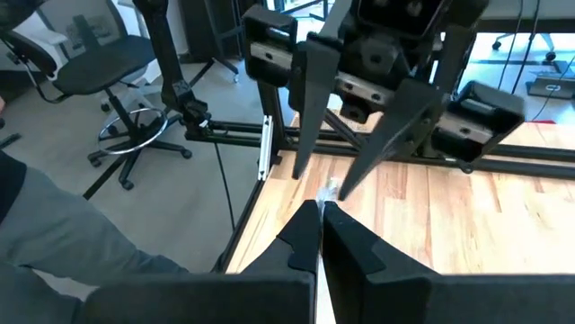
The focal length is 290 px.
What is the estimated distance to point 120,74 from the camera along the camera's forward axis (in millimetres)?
1559

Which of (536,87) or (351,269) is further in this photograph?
(536,87)

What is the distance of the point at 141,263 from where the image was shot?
37.43 inches

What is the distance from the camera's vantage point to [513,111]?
0.164 meters

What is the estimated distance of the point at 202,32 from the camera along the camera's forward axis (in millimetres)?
2665

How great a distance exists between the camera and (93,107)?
2459 mm

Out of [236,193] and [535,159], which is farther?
[236,193]

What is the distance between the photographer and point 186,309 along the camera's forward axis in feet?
0.118

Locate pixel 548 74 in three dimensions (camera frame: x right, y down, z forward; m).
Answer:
(1.859, -0.644, 2.098)

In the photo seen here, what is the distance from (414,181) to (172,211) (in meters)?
1.354

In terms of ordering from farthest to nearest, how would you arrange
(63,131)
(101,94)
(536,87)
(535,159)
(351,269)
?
1. (101,94)
2. (63,131)
3. (536,87)
4. (535,159)
5. (351,269)

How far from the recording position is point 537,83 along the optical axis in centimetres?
199.0

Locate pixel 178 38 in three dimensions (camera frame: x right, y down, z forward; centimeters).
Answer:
(-110.5, -119.5, 277.8)

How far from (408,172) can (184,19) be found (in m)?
2.719

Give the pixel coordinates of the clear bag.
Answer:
[330,191]

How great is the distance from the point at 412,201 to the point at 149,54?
71.13 inches

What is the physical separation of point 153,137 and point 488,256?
1853mm

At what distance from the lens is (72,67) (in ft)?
5.292
